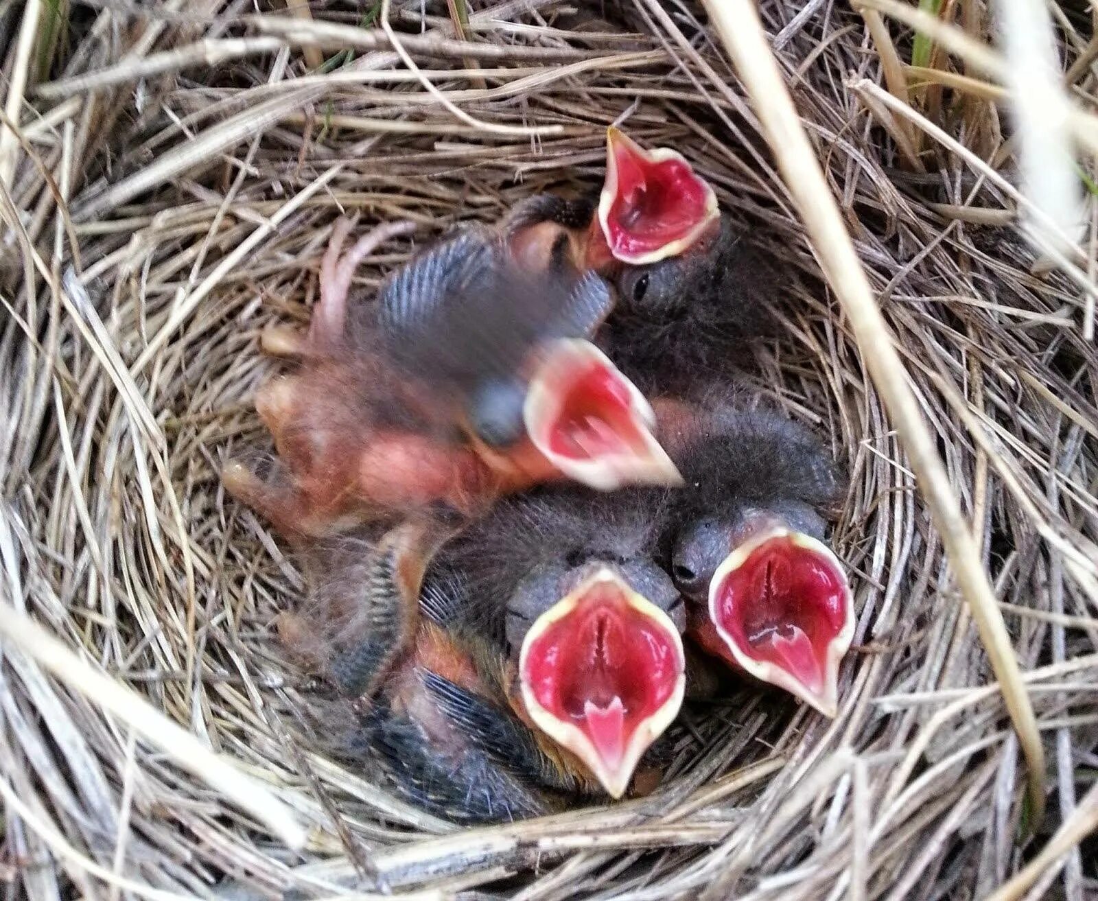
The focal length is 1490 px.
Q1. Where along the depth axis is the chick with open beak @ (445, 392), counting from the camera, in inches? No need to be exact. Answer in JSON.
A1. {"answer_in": 6}

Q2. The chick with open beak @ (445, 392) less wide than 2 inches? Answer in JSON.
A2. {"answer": true}

